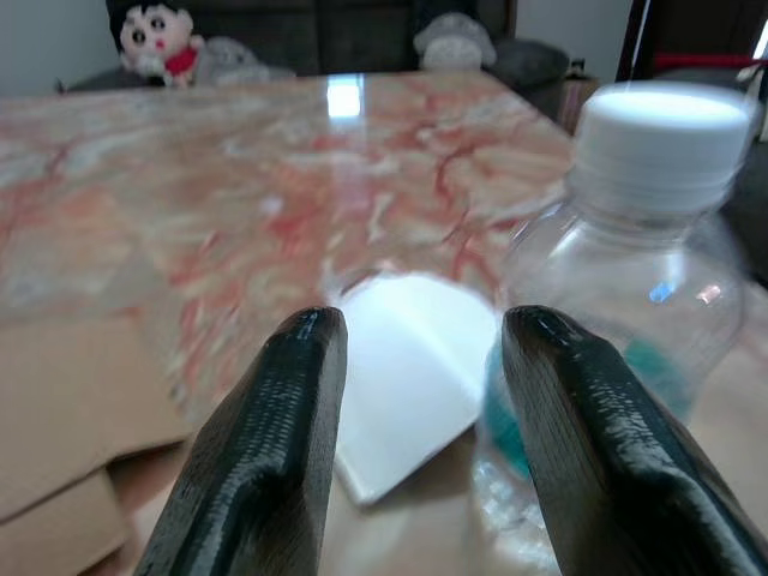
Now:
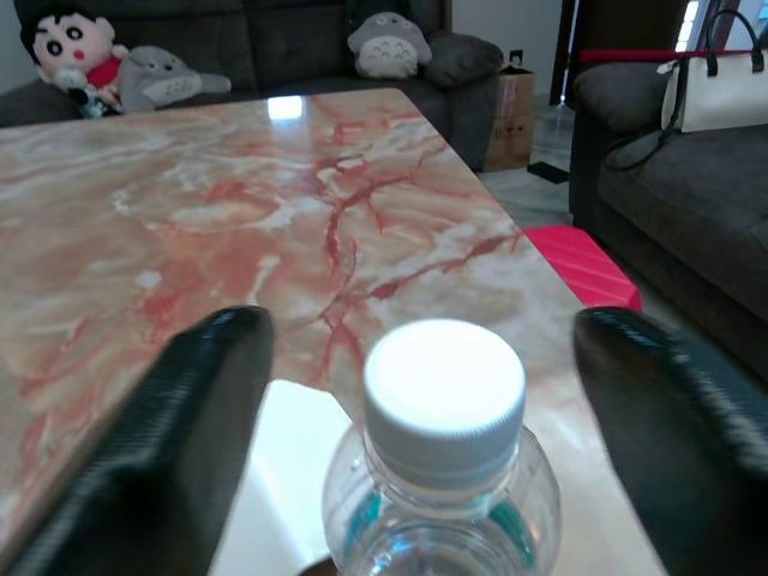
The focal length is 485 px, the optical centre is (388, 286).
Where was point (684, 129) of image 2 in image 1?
[761, 137]
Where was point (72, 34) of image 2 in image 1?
[156, 24]
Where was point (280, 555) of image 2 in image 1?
[464, 398]
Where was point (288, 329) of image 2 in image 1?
[415, 248]
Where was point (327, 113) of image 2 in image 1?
[414, 87]
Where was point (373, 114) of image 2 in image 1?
[461, 90]
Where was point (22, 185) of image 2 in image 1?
[136, 133]
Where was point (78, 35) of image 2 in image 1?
[161, 26]
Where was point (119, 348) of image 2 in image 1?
[254, 255]
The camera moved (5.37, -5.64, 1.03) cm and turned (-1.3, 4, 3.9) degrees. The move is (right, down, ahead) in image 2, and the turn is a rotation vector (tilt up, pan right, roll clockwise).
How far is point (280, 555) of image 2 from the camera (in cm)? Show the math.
Match in image 1: (464, 398)
Lens distortion: small
With the camera's turn undone = (464, 398) rotated by (1.3, -4, -3.9) degrees = (436, 381)
Disparity in y = 381 - 555 = -174 px
Pixels from centre = 381 - 286 = 95 px
Depth = (focal length × move down - pixels from centre × move ahead) / disparity = (485 × (-5.64) - 95 × 1.03) / (-174) = (-2735.4 - 97.85) / (-174) = -2833.25 / (-174) = 16.3 cm
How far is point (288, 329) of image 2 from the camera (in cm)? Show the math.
Match in image 1: (415, 248)
Lens distortion: small
With the camera's turn undone = (415, 248) rotated by (1.3, -4, -3.9) degrees = (378, 236)
Disparity in y = 236 - 329 = -93 px
Pixels from centre = 236 - 286 = -50 px
Depth = (focal length × move down - pixels from centre × move ahead) / disparity = (485 × (-5.64) - (-50) × 1.03) / (-93) = (-2735.4 - (-51.5)) / (-93) = -2683.9 / (-93) = 28.9 cm
